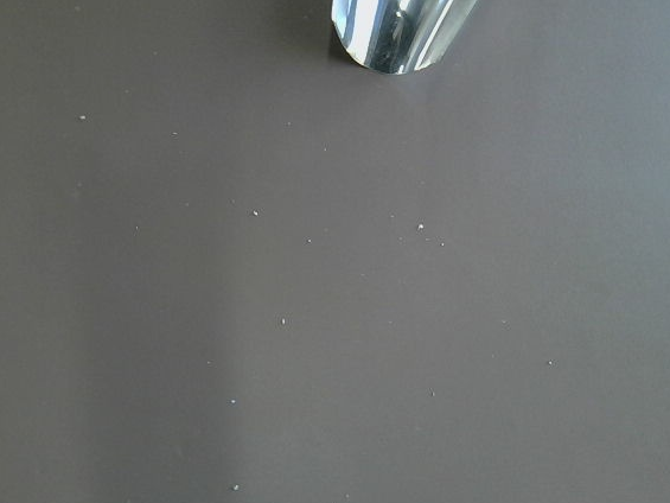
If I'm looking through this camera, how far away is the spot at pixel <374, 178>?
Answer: 13.3 inches
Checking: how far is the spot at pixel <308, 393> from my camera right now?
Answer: 13.6 inches
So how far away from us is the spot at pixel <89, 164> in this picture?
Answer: 12.9 inches
